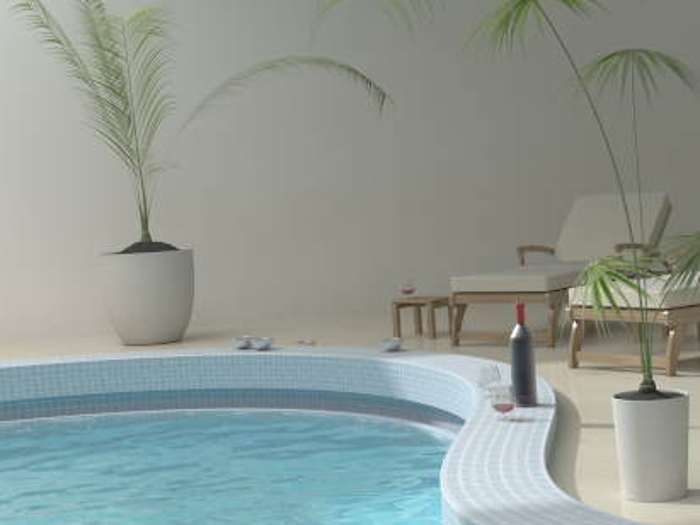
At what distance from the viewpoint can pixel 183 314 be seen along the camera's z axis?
35.1 ft

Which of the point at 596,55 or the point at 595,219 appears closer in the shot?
the point at 595,219

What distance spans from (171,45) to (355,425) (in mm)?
4576

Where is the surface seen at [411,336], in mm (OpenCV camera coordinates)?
(412, 497, 10112)

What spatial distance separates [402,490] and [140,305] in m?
4.54

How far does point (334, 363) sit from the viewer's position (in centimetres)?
860

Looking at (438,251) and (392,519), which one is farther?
(438,251)

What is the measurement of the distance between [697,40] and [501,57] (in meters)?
1.81

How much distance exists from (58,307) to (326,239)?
211 cm

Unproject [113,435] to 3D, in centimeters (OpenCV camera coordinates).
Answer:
(-129, 95, 842)

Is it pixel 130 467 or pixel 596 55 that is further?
pixel 596 55

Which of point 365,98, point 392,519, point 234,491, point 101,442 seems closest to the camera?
point 392,519

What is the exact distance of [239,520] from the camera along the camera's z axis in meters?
6.02

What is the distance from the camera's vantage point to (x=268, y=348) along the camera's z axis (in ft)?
30.2

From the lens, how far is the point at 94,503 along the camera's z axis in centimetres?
657

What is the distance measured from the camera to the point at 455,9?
12.3 m

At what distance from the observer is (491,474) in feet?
16.0

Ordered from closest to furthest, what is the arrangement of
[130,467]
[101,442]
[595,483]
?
1. [595,483]
2. [130,467]
3. [101,442]

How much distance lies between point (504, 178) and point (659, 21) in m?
1.94

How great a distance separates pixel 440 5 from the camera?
40.3ft

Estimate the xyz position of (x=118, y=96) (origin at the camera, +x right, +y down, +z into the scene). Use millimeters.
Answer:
(-1611, -1157, 10915)

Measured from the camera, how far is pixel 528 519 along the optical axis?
13.8 ft

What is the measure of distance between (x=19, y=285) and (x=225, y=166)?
1784 mm
